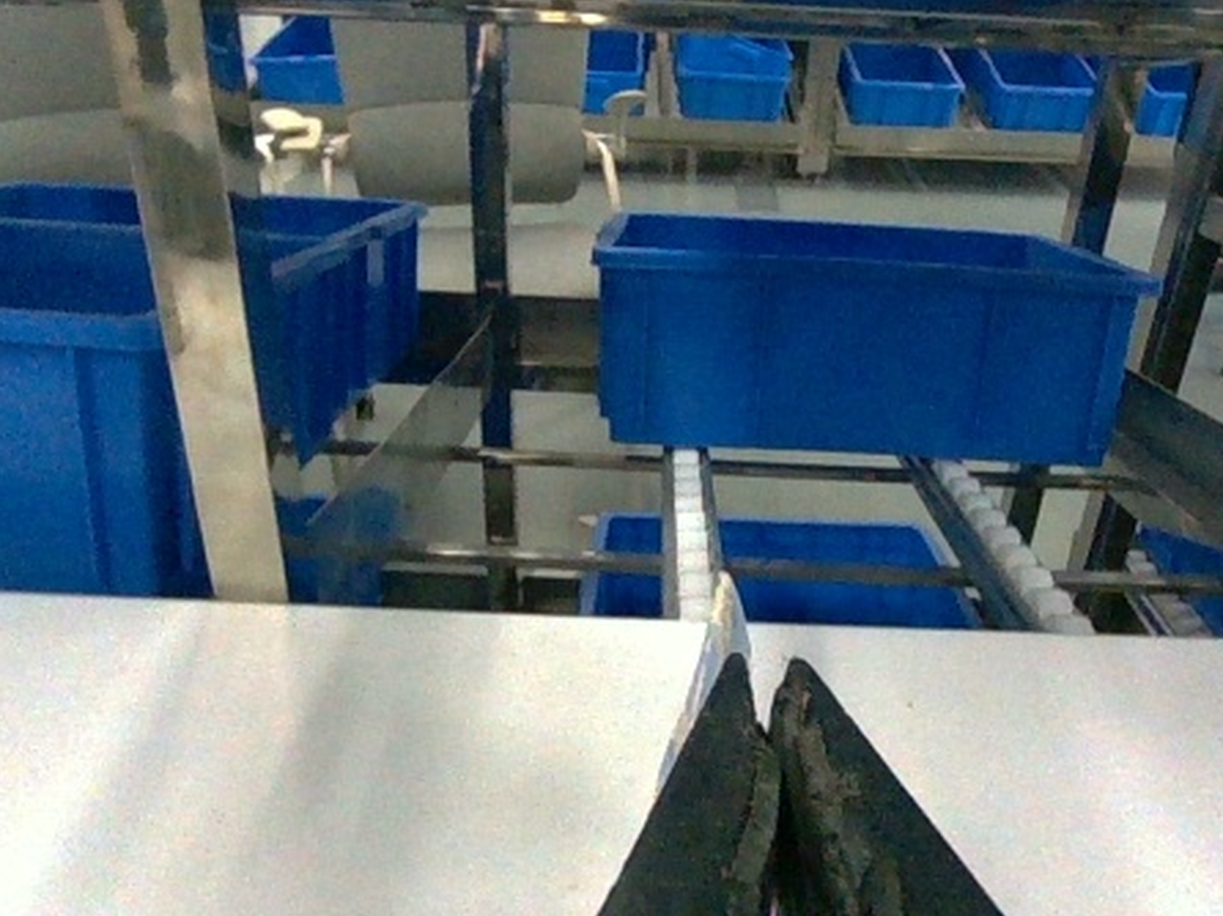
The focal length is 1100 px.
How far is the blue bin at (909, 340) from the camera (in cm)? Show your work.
Real span ~ 44.7 cm
Opposite edges: (601, 326), (1126, 350)
Span in pixels = sqrt((1126 - 601)**2 + (350 - 326)**2) = 526 px
Distance = focal length * real span / span in pixels = 1100 * 44.7 / 526 = 93.5 cm
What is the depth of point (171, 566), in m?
0.615
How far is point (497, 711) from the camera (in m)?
0.479
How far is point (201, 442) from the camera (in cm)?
49.5
